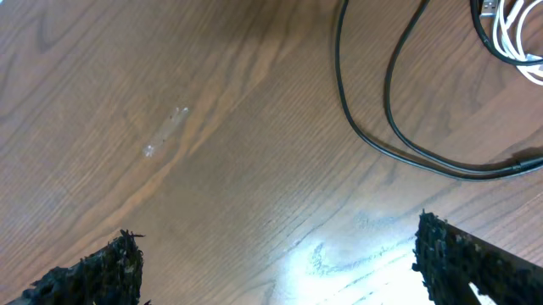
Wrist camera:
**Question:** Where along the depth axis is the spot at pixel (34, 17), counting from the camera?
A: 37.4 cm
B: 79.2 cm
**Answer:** A

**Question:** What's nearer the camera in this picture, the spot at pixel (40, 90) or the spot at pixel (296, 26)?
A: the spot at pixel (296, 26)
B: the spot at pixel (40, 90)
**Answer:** A

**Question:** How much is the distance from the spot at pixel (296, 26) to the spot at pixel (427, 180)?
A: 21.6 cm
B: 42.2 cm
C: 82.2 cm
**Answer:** A

